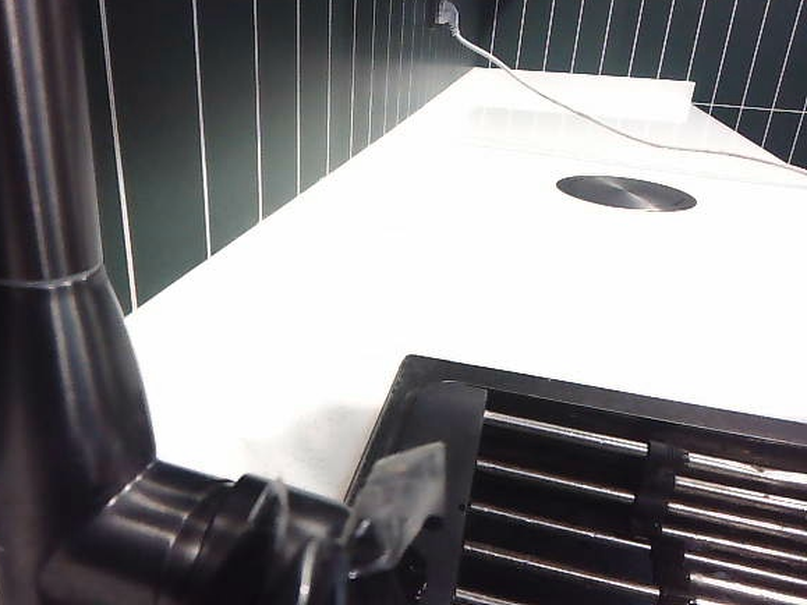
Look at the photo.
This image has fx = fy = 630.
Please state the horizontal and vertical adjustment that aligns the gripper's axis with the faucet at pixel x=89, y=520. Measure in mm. Left: 55 mm, then down: 39 mm.
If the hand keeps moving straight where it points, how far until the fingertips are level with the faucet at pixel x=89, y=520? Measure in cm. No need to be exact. 3 cm.
